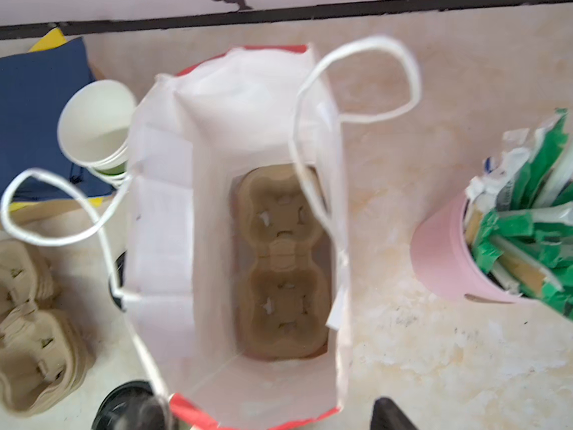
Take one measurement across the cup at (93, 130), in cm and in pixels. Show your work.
True size ≈ 8.7 cm
Endpoints: (88, 168), (102, 80)
Apparent size = √((102 − 88)² + (168 − 80)²) = 89 px
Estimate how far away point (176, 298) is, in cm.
23.2
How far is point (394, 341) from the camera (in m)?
0.41
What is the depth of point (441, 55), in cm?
47.3
